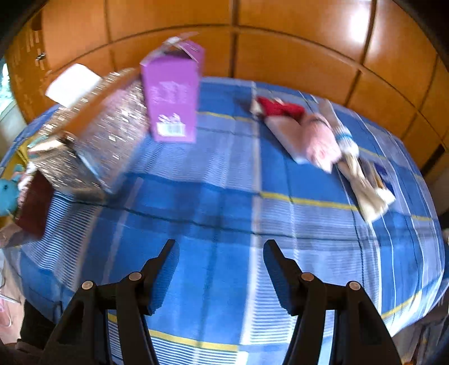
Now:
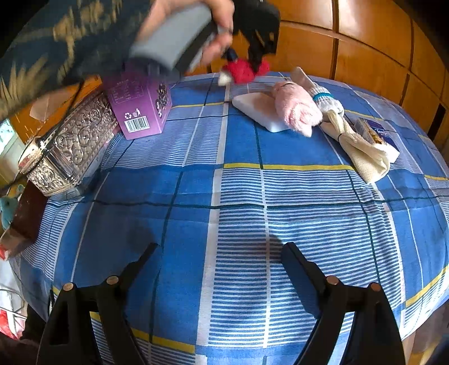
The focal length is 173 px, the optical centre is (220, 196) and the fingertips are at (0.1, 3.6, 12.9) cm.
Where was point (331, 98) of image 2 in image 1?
[351, 140]
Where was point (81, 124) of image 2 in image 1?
[115, 121]
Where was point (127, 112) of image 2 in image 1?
[162, 114]
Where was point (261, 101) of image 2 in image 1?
[290, 127]
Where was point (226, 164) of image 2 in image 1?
[263, 193]
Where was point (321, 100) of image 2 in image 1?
[344, 141]
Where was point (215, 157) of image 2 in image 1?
[252, 183]
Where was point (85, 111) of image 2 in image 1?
[120, 106]
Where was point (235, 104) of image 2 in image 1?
[269, 128]
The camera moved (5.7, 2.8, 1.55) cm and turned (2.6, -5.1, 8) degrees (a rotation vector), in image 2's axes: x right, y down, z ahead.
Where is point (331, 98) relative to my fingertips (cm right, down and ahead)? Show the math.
Match in image 1: (351, 140)
Lens distortion: too large to triangulate
Estimated depth ~ 18.1 cm
Right of the camera ~ 16.1 cm
Down from the camera ~ -14.1 cm
From the fingertips = (right, down, depth) - fingertips = (16.1, -14.1, 18.1) - (0.1, 3.6, 12.9) = (16.0, -17.7, 5.2) cm
Would the fingertips close on that exact spot? no
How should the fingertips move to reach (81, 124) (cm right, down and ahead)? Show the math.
Match in image 1: (115, 121)
Lens distortion: too large to triangulate
Estimated depth ~ 13.7 cm
Right of the camera ~ -15.8 cm
Down from the camera ~ -8.2 cm
From the fingertips = (right, down, depth) - fingertips = (-15.8, -8.2, 13.7) - (0.1, 3.6, 12.9) = (-15.9, -11.8, 0.8) cm
Would the fingertips close on that exact spot? no
